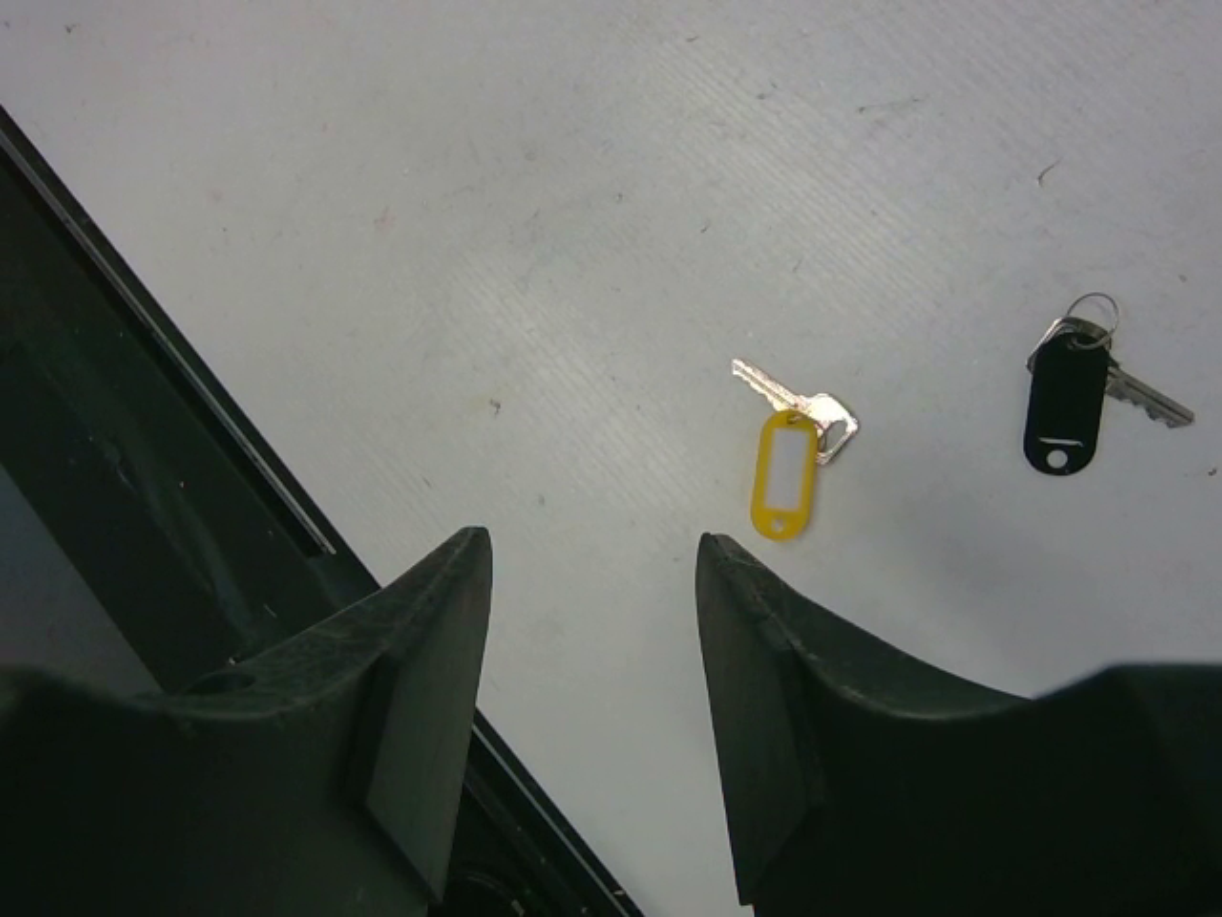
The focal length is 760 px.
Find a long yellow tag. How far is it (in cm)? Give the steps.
Location: (783, 495)
Edges: (777, 540), (793, 411)
Size in pixels = sqrt((793 - 777)^2 + (540 - 411)^2) = 130 px
Physical size: about 4.8 cm
Distance from the camera = focal length * physical size / size in pixels = 760 * 4.8 / 130 = 28.1 cm
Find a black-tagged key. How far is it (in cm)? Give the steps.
Location: (1072, 363)
Edges: (1056, 475), (1075, 323)
Size in pixels = sqrt((1075 - 1056)^2 + (475 - 323)^2) = 153 px
Physical size: about 5.2 cm
Distance from the camera = focal length * physical size / size in pixels = 760 * 5.2 / 153 = 25.8 cm
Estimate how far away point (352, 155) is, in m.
0.344
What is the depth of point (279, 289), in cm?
36.6
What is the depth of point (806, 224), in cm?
27.8
